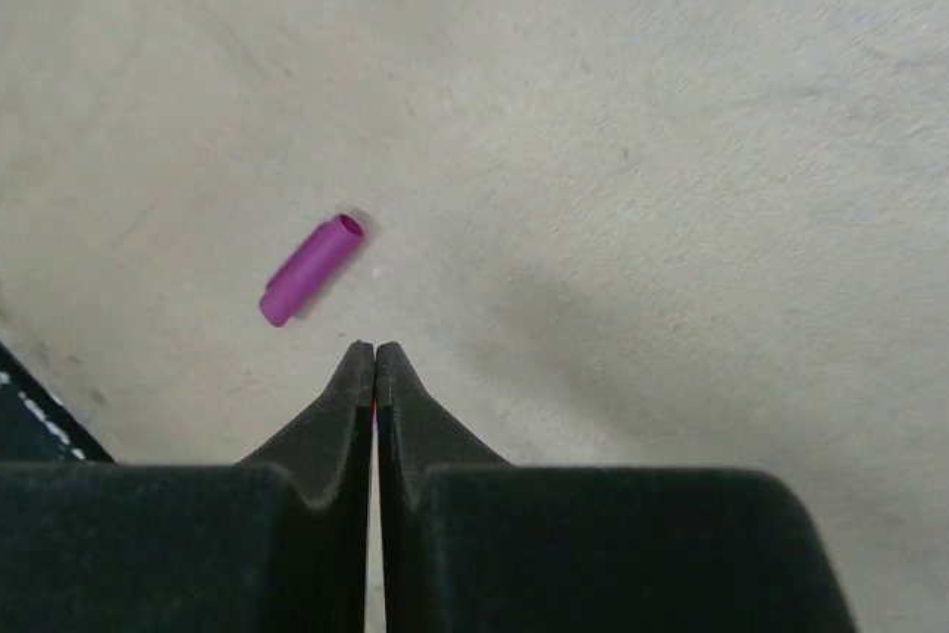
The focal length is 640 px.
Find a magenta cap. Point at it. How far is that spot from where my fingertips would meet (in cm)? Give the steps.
Where the fingertips would meet: pixel (375, 356), depth ~ 15.0 cm
Magenta cap: pixel (329, 247), depth ~ 19.4 cm
Ahead = object depth - fingertip depth = 19.4 - 15.0 = 4.4 cm
Right of the fingertips ~ -1.4 cm
Down from the fingertips ~ -2.8 cm
Distance = sqrt(ahead**2 + right**2 + down**2) = sqrt(4.4**2 + (-1.4)**2 + (-2.8)**2) = 5.4 cm
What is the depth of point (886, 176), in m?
0.140
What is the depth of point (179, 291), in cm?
23.1
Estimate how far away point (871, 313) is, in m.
0.145
